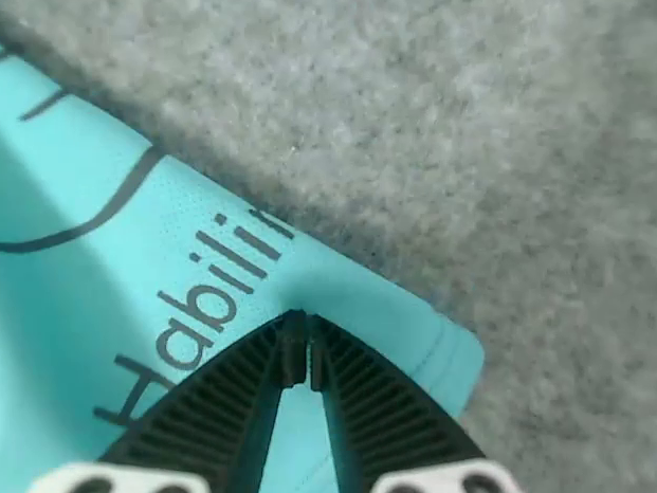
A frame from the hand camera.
**The surface at (632, 303) to the surface at (571, 436), how far?
(A) 9 in
(B) 2 in
(C) 3 in
(D) 5 in**
B

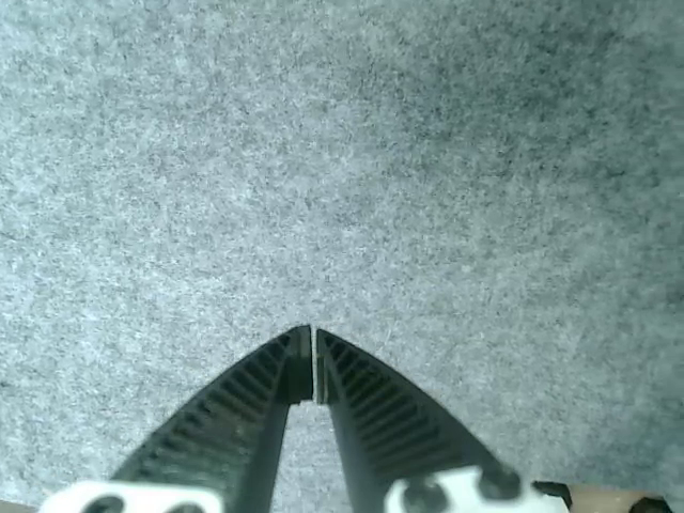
**The surface at (207, 359) to the surface at (650, 48), how far?
(A) 9 in
(B) 22 in
(C) 14 in
(D) 35 in**
A

